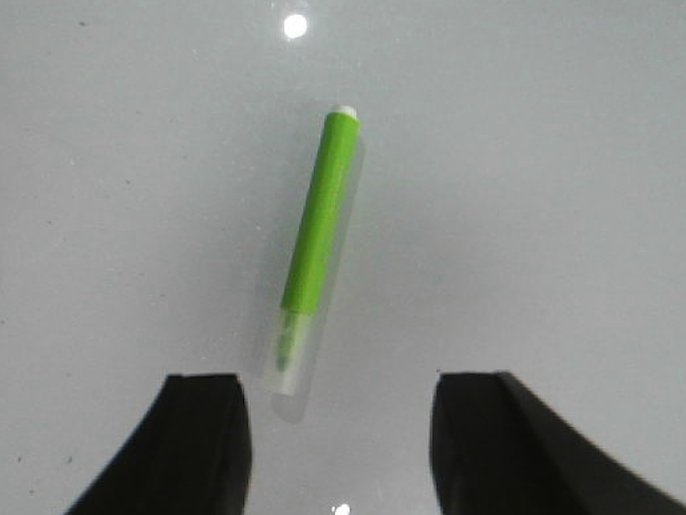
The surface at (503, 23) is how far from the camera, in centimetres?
Somewhere near 31.7 centimetres.
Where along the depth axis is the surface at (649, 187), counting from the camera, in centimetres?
Close to 29.7 centimetres.
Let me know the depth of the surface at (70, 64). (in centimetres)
33.0 centimetres or so.
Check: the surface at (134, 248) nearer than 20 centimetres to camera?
no
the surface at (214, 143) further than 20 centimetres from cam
yes
